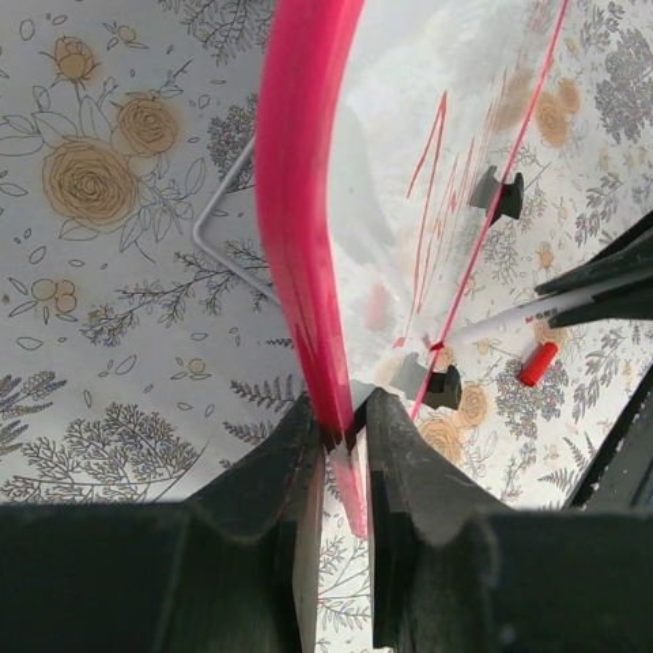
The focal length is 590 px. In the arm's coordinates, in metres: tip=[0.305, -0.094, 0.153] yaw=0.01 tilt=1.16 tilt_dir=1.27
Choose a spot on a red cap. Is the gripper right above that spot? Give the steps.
Red cap: at (539, 361)
Going straight down, the gripper lands at: (172, 422)
Error right in the image ≈ 0.258 m
Error up in the image ≈ 0.048 m
Image right, in the arm's axes = (cos(yaw), sin(yaw)) = (cos(0.01), sin(0.01)) = (1.000, 0.010)
Image up, in the arm's axes = (-sin(yaw), cos(yaw)) = (-0.010, 1.000)
Move = error right * image right + error up * image up = 0.258 * (1.000, 0.010) + 0.048 * (-0.010, 1.000) = (0.258, 0.051) m
Goal = tip + move = (0.305, -0.094) + (0.258, 0.051) = (0.563, -0.043) m
Distance to move = sqrt(0.258^2 + 0.051^2) = 0.263 m
Lined up (within 0.02 m)? 0.263 >= 0.02, so no
